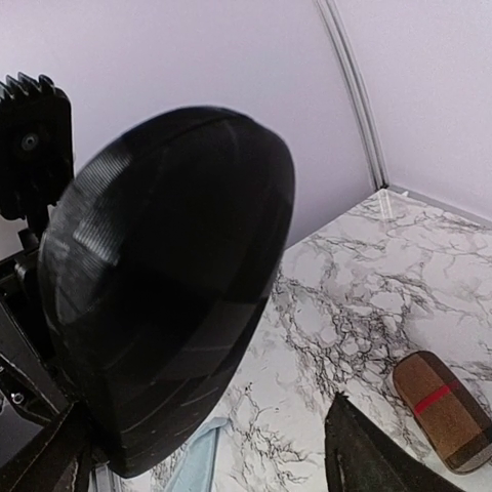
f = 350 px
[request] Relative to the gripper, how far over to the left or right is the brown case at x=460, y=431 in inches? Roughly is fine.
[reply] Something like 10 inches right.
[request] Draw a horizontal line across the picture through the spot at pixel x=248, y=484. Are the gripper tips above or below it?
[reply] The gripper tips appear above the spot at pixel x=248, y=484 in the picture.
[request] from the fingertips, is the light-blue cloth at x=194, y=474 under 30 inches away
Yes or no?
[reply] Yes
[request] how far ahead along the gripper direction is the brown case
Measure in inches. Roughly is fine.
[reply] Estimated 3 inches.
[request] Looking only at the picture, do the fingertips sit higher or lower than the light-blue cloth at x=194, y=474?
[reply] In the picture, the fingertips appear higher than the light-blue cloth at x=194, y=474.
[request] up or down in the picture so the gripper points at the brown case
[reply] Should be down.
